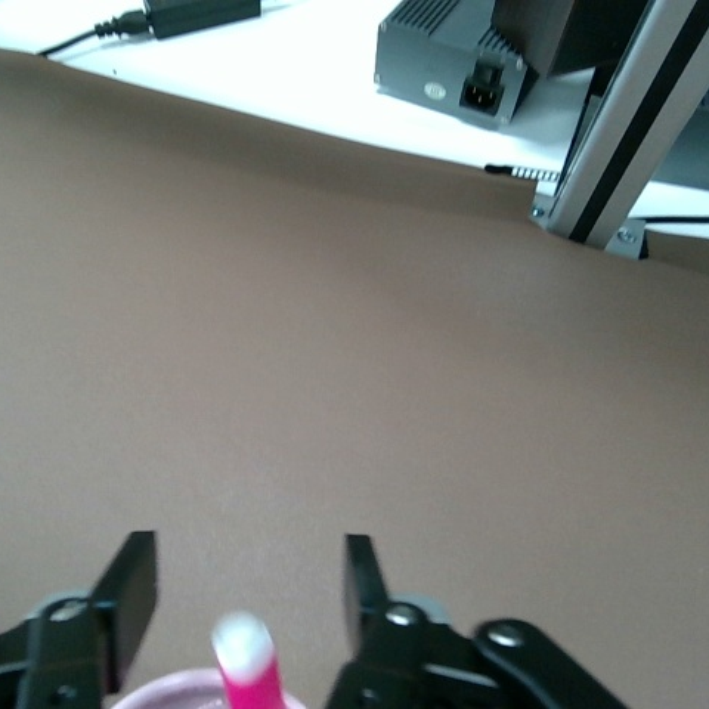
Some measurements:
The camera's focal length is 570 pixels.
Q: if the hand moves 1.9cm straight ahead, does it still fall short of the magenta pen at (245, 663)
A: no
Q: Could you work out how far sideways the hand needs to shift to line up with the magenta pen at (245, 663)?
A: 0.3cm left
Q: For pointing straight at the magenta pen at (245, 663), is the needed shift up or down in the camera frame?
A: down
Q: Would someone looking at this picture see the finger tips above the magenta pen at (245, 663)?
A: yes
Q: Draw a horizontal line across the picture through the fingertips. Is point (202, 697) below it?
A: yes
